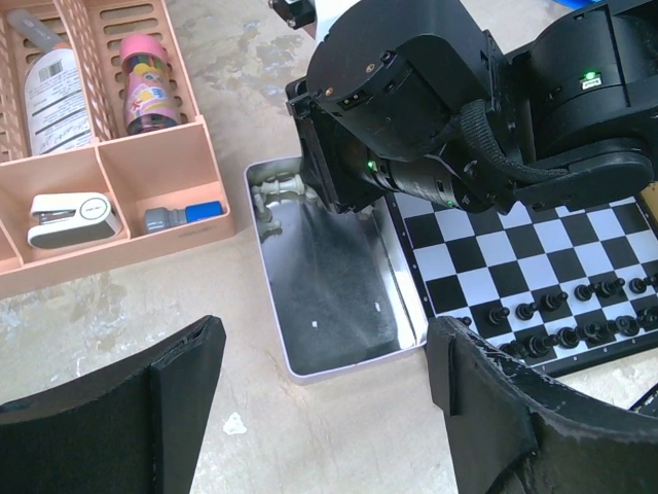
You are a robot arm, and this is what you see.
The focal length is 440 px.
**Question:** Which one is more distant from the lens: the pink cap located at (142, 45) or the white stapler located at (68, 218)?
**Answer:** pink cap

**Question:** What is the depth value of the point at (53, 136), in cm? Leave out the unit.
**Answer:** 42.4

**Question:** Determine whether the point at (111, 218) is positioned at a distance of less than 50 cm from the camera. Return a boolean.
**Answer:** true

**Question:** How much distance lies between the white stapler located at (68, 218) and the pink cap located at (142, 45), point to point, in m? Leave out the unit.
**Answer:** 0.195

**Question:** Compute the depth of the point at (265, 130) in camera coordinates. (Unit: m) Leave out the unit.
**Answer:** 0.468

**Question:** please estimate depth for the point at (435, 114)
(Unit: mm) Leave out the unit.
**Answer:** 192

